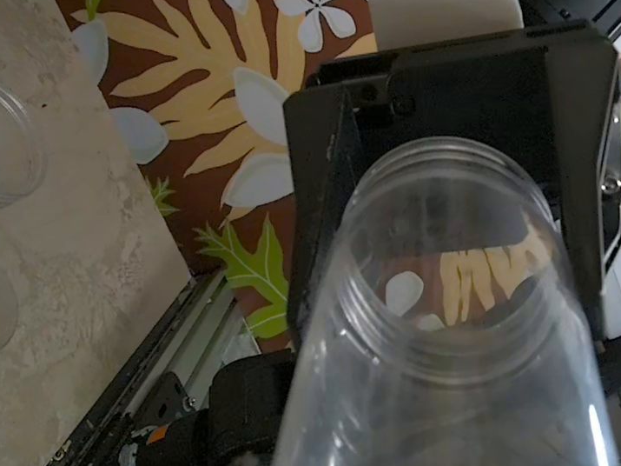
Question: Can you tell how far the point at [304, 204] is from the camera? (in millimeters)
Answer: It's roughly 156 millimetres from the lens.

Question: Next: depth of the point at [23, 162] minus depth of the point at [290, 463]. (in millimeters)
Answer: Just about 266 millimetres.

Question: Report the point-to-point distance between the point at [511, 277] and the point at [304, 204]. (in millimeters)
Answer: Close to 72 millimetres.

Question: Along the viewing direction, how far away is the point at [173, 169]? (in millimeters)
Answer: The point at [173, 169] sits about 784 millimetres away.

Question: From the camera, how far is the point at [511, 277]? (in millimeters)
Answer: About 95 millimetres from the camera.

Question: For this image, determine the depth of the point at [97, 2]. (in millimeters)
Answer: It's roughly 735 millimetres from the lens.

